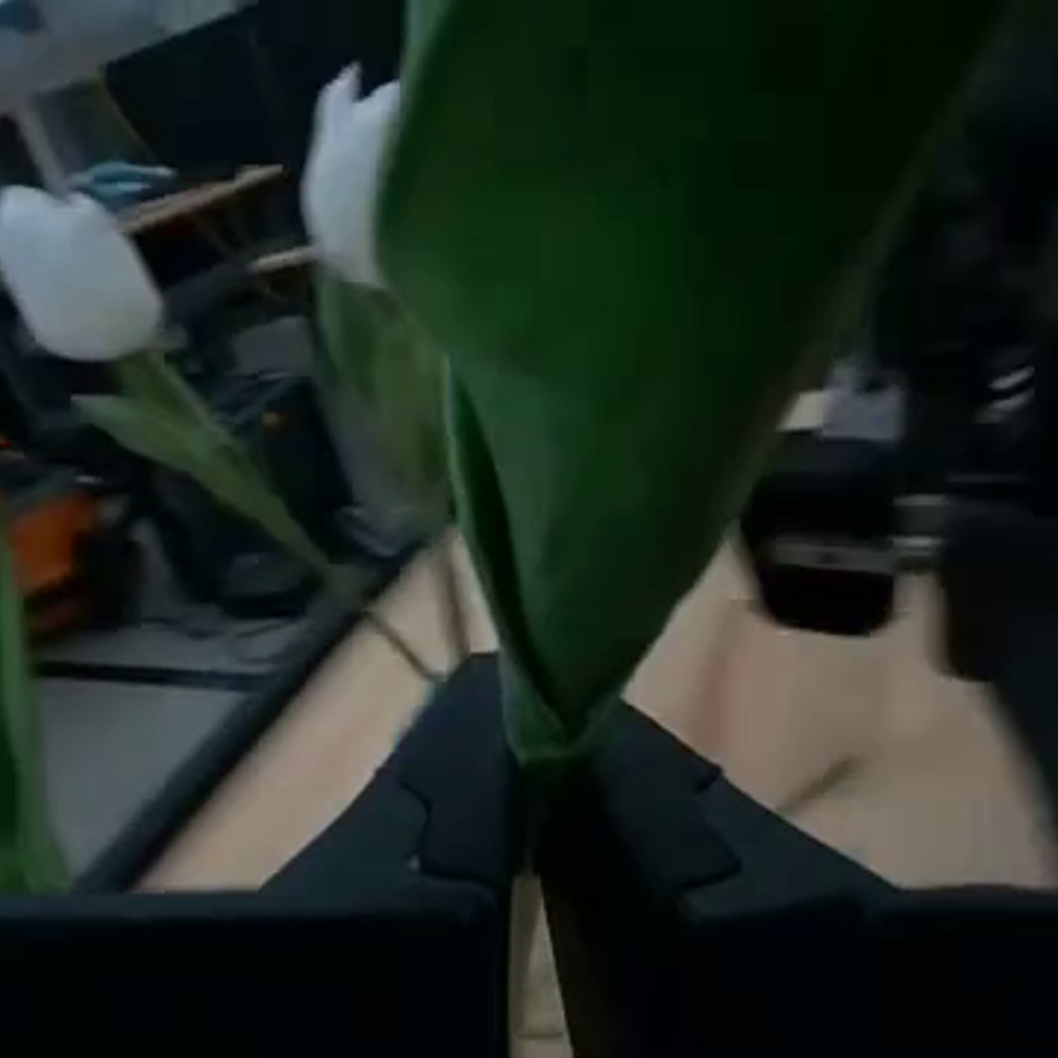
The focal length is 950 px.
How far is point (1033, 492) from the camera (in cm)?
22.4
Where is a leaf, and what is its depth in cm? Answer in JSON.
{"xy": [659, 151], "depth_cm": 5.4}
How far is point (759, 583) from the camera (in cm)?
27.5
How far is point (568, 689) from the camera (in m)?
0.077
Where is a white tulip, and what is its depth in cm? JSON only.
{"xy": [72, 265], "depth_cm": 24.3}
